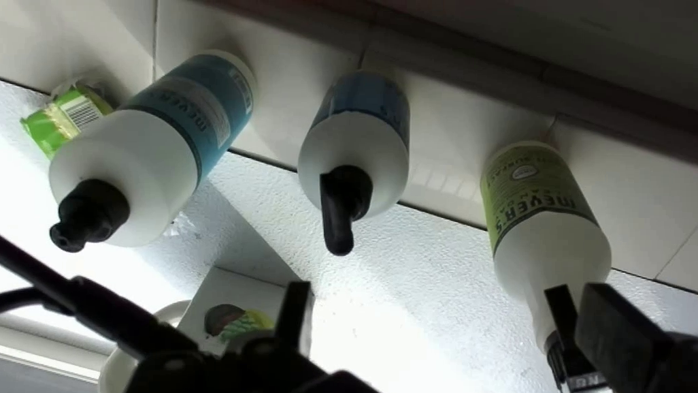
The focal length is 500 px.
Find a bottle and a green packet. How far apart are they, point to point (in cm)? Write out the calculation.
Bottle: pixel (128, 169), depth ≈ 24.1 cm
Green packet: pixel (77, 107), depth ≈ 39.0 cm
Difference across the image ≈ 12.7 cm
Depth difference = 39.0 − 24.1 = 14.9 cm
Distance = √(difference across the image² + depth difference²) = √(12.7² + 14.9²) = 19.6 cm
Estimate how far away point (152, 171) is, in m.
0.247
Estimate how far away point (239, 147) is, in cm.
41.9
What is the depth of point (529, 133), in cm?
38.4
